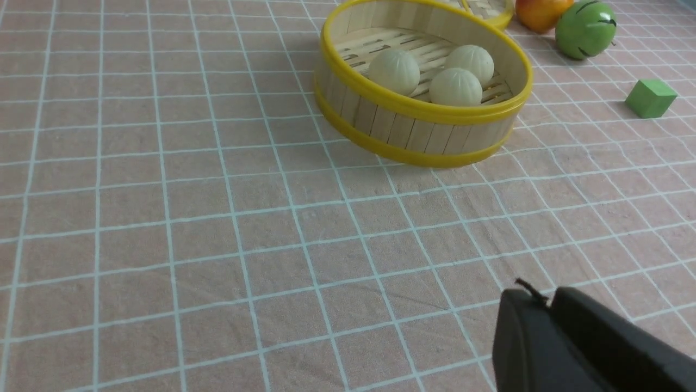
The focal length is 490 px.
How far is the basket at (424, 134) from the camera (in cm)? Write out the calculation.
Real size ~ 20.8 cm
Edge pixels: (317, 65), (527, 98)
Size in pixels = sqrt((527 - 317)**2 + (98 - 65)**2) = 213 px
Distance = focal length * real size / size in pixels = 490 * 20.8 / 213 = 47.8 cm
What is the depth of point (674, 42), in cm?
84.9
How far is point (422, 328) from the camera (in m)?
0.355
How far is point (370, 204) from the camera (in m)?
0.429
